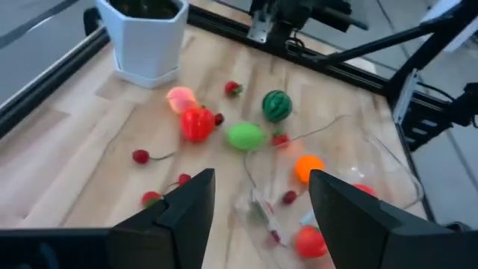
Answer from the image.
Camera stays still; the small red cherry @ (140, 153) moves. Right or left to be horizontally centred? right
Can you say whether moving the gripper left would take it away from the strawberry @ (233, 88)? No
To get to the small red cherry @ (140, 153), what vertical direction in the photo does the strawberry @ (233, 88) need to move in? down
